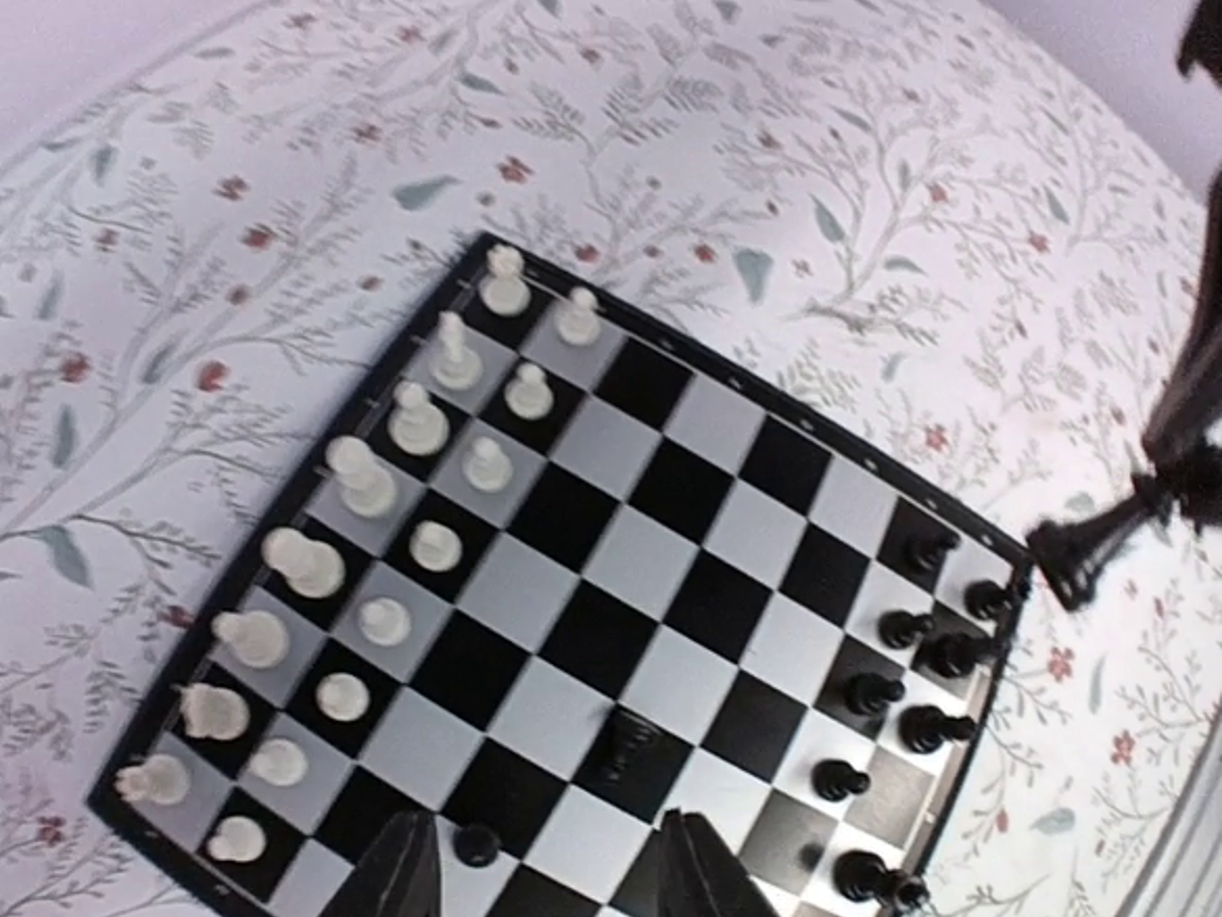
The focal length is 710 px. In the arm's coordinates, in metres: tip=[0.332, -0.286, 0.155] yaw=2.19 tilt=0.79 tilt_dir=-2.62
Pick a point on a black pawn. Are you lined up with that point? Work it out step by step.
Black pawn: pixel (479, 844)
Spot straight below the gripper: (512, 776)
Offset right in the image ≈ -0.011 m
Offset up in the image ≈ -0.023 m
Image right, in the arm's axes = (cos(yaw), sin(yaw)) = (cos(2.19), sin(2.19)) = (-0.580, 0.814)
Image up, in the arm's axes = (-sin(yaw), cos(yaw)) = (-0.814, -0.580)
Move = offset right × image right + offset up × image up = -0.011 × (-0.580, 0.814) + (-0.023) × (-0.814, -0.580) = (0.025, 0.004) m
New position = tip + move = (0.332, -0.286) + (0.025, 0.004) = (0.357, -0.282) m
Distance to move = √(0.025² + 0.004²) = 0.025 m
Lined up (within 0.02 m)? 0.025 ≥ 0.02, so no
